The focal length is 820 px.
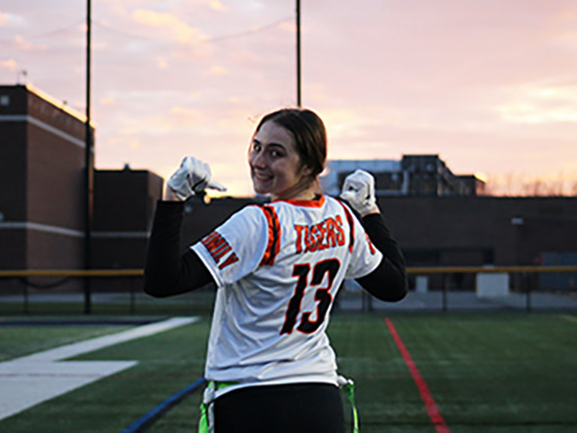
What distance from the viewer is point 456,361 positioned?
11.7m

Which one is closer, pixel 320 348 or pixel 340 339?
pixel 320 348

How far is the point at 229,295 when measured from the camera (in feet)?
7.82

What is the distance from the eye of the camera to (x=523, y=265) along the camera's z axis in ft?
162

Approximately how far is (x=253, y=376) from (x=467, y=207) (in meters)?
49.8

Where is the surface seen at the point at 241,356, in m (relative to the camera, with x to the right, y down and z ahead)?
(-0.13, 0.40, 2.35)

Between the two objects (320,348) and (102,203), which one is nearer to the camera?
(320,348)

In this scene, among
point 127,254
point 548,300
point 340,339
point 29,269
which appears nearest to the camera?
point 340,339

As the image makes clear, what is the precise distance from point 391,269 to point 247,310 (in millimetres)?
658

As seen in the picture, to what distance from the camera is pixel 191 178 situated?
237 cm

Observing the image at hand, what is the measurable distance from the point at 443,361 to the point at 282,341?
9.72 metres

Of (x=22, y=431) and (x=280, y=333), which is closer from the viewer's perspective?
(x=280, y=333)

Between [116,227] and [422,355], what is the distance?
42.2 meters

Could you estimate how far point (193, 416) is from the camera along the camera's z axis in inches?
300

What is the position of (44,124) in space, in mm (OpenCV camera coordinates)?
(-13954, -5258, 46579)

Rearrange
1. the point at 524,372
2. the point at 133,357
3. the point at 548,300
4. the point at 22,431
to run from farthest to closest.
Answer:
the point at 548,300 > the point at 133,357 > the point at 524,372 > the point at 22,431

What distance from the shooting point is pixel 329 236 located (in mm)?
2471

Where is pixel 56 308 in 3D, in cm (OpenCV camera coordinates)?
(-849, 337, 2983)

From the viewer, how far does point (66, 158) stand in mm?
49959

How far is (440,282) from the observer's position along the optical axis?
49046mm

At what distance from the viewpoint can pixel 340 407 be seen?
2.50 meters

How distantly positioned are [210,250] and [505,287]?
120ft

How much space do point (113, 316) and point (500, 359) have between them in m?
15.0
